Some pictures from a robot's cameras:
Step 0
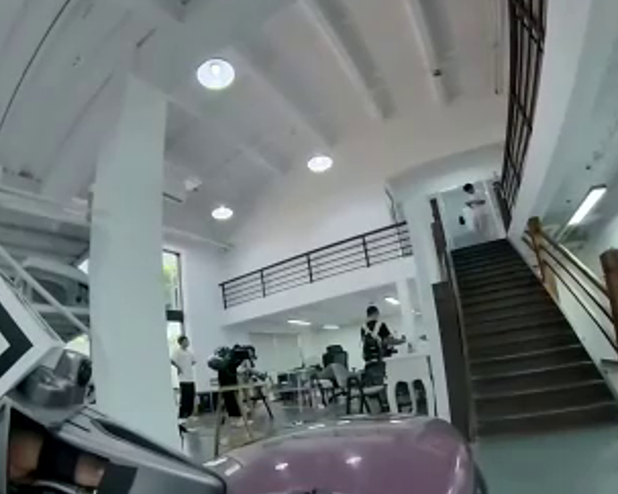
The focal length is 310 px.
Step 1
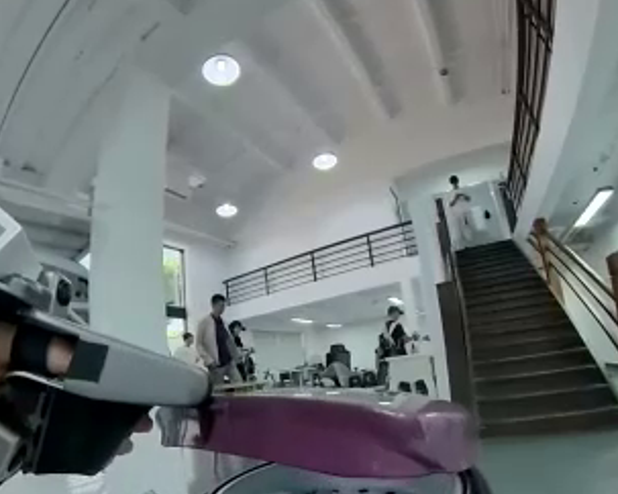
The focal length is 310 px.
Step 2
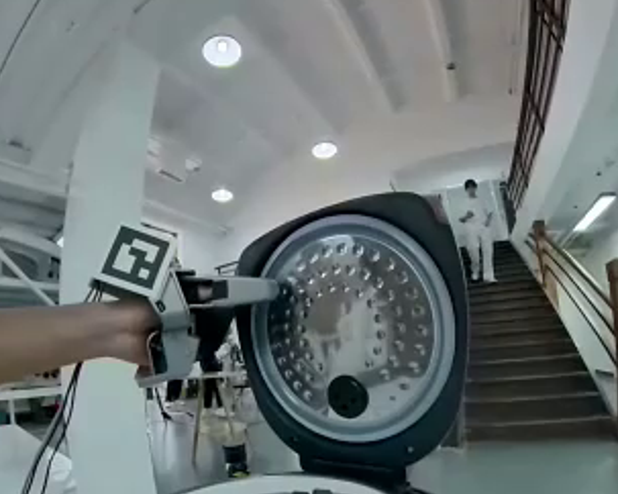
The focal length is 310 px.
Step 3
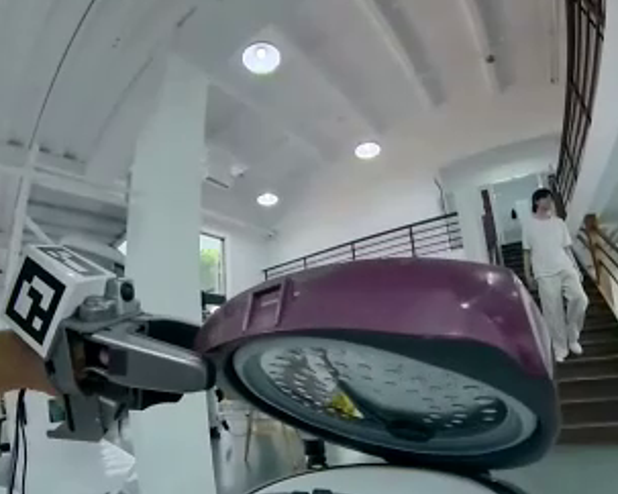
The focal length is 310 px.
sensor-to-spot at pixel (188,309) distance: 120 centimeters
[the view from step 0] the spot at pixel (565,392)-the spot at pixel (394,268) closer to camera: the spot at pixel (565,392)
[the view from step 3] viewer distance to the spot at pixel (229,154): 751 centimeters
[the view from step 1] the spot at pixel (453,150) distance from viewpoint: 678 centimeters
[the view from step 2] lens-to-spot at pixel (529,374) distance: 229 centimeters
